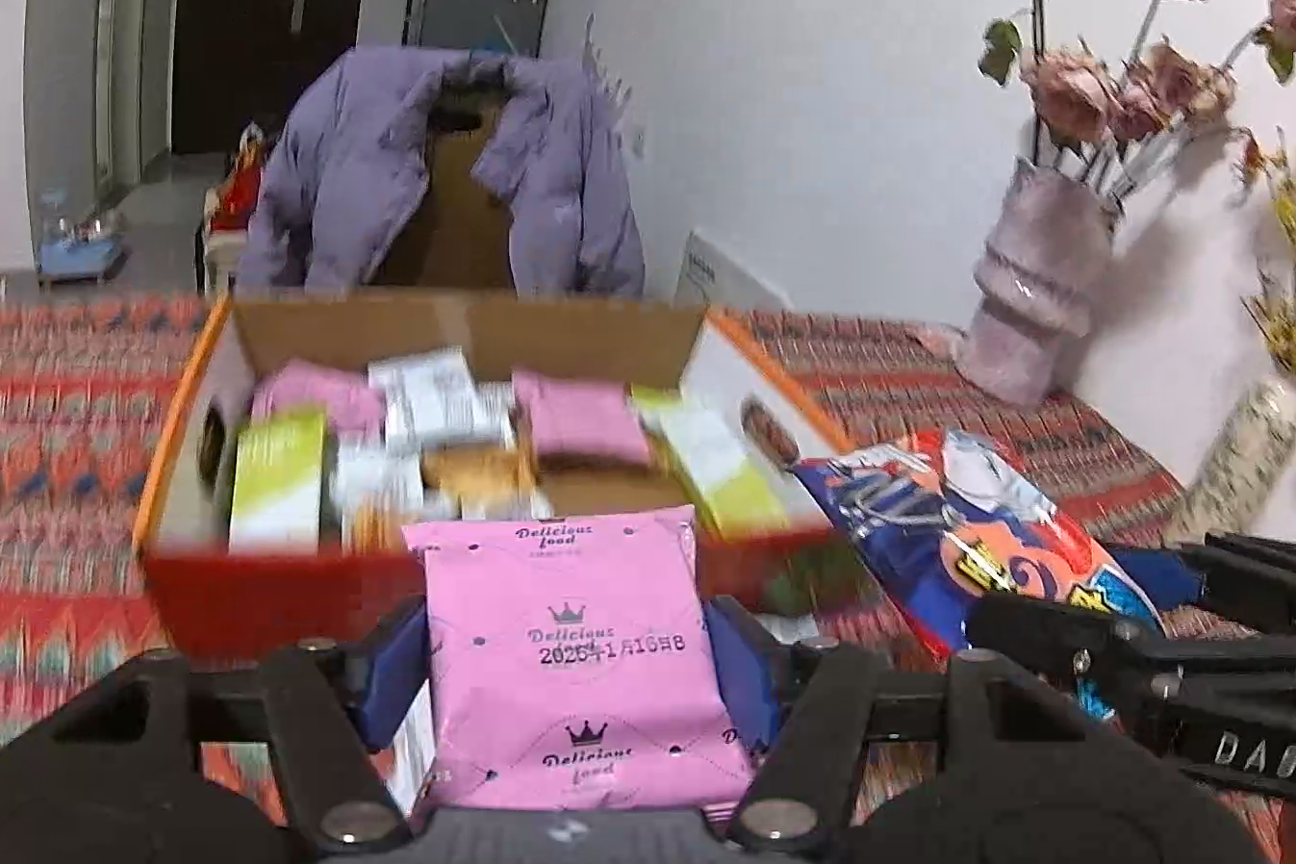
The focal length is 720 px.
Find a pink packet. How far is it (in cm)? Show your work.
Location: (574, 417)
Opposite edges: (525, 414), (639, 421)
Span in pixels = sqrt((639 - 525)^2 + (421 - 414)^2) = 114 px
Physical span ≈ 7.0 cm
Distance from the camera = focal length * physical span / span in pixels = 720 * 7.0 / 114 = 44.2 cm
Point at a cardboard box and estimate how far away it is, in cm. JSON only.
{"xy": [221, 603], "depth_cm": 23.9}
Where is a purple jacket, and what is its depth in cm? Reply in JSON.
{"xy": [344, 178], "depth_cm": 107.3}
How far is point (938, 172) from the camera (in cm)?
87.2
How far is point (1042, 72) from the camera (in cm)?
40.6
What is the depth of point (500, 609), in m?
0.141
